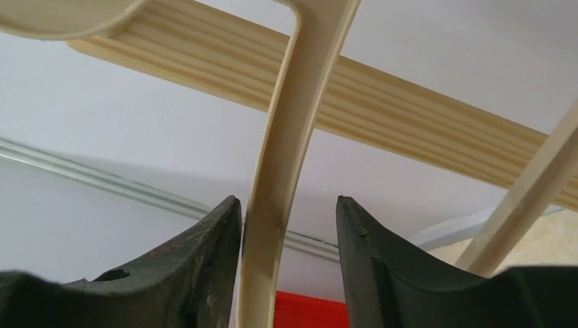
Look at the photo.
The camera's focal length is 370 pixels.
(1) in the picture how much farther away pixel (298, 265) is than pixel (260, 315)
Answer in cm. Round it.
Solution: 77 cm
(2) How far off is pixel (171, 308) from pixel (298, 265) (cm)? Round it.
Solution: 88 cm
(3) camera to pixel (337, 322) distance pls
Answer in cm. Round it.
Solution: 78 cm
(4) Tell me the distance from the viewpoint to pixel (29, 80). Answer in cm. Round it.
Solution: 57 cm
(5) how far is pixel (216, 303) from pixel (337, 322) in real life
Answer in cm. Round it.
Solution: 74 cm
(6) farther from camera: pixel (171, 308) or pixel (216, 303)?
Solution: pixel (216, 303)
